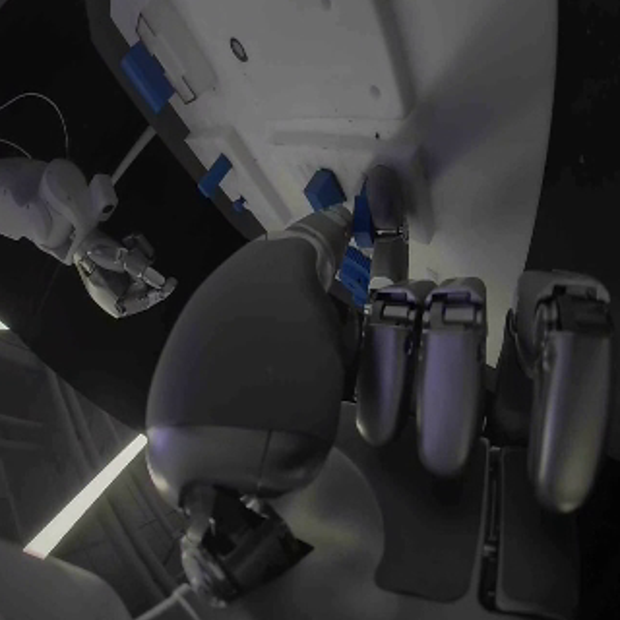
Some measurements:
**Question:** I want to know how far the peg near 330,194 is from the point at 485,227. In meters, please.
**Answer:** 0.088 metres.

**Question:** how far apart the point at 524,105 and the point at 357,37
In meters, please.
**Answer:** 0.058 metres.

**Question:** Report the point-to-point distance between the point at 330,175 and the point at 285,175. In meters, please.
**Answer:** 0.084 metres.

**Question:** Which is closer to where the photo was taken from, the point at 524,105 or the peg near 330,194?
**Answer:** The point at 524,105.

**Question:** What's the depth to the point at 285,175 (meters)?
**Answer:** 0.213 metres.

**Question:** The point at 471,138: less than 0.2 metres from camera? Write 1 for yes and 0 for no.
**Answer:** 1

**Question:** Who's closer to the camera, the point at 357,37 or the point at 330,175?
**Answer:** The point at 357,37.

